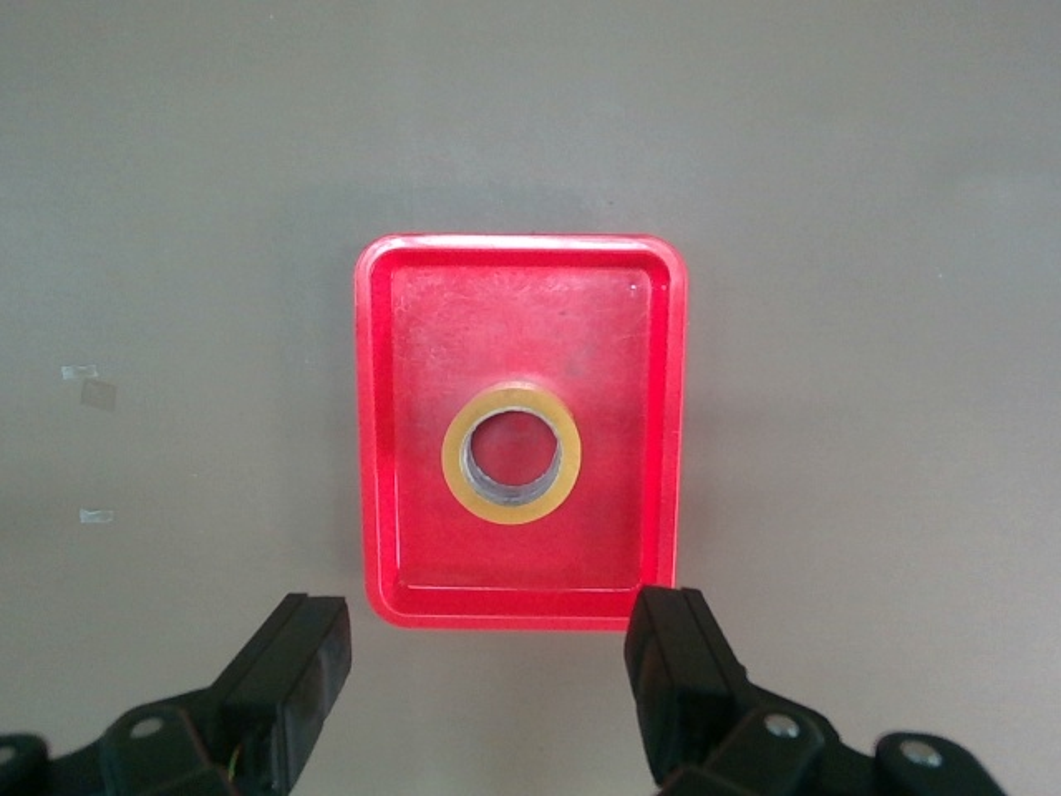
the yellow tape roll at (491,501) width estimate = 11.4 cm
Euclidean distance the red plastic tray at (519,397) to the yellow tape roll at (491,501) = 8.8 cm
